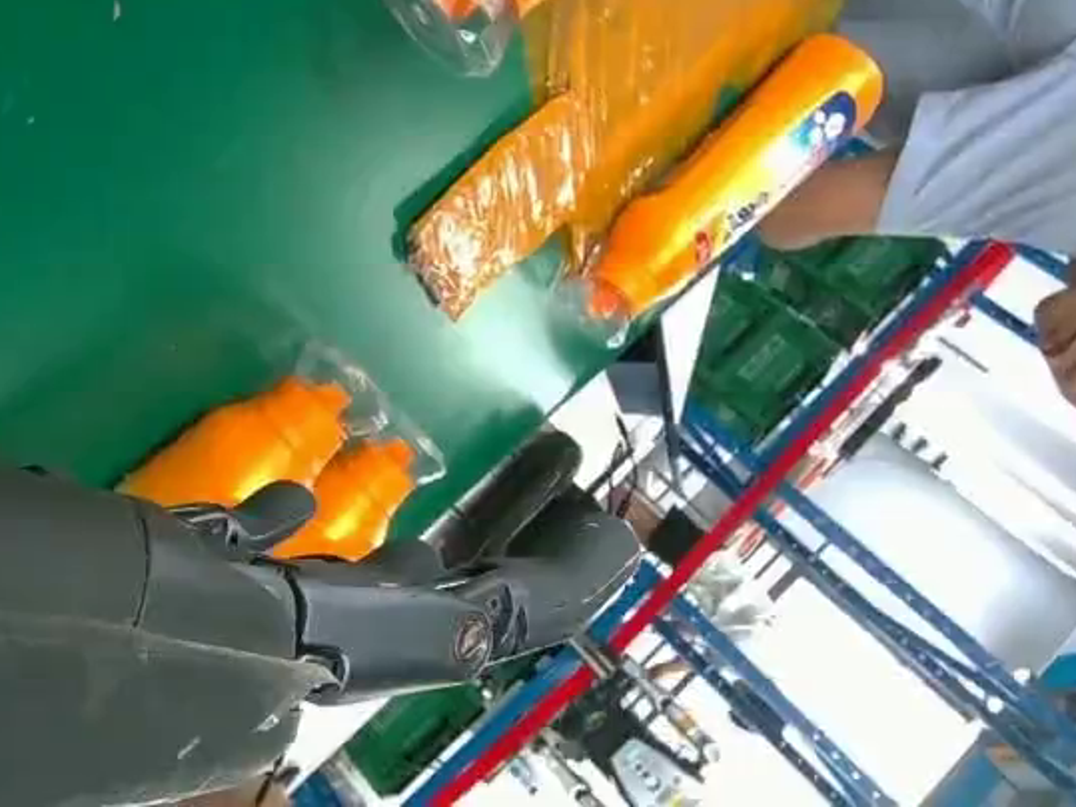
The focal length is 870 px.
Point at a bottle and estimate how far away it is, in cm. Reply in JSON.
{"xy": [807, 106], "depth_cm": 60.0}
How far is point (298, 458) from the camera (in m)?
0.45
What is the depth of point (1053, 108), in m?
0.60
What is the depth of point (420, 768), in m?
2.22
